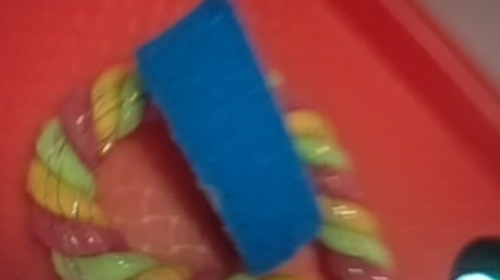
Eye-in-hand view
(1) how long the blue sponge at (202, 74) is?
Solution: about 6.6 centimetres
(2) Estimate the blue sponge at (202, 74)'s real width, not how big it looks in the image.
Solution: about 2.6 centimetres
